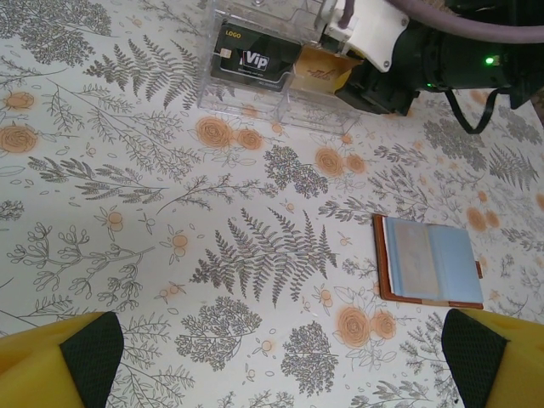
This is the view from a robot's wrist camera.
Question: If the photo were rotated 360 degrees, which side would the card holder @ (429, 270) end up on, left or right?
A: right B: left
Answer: A: right

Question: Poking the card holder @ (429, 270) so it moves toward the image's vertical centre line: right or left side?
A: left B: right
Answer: B: right

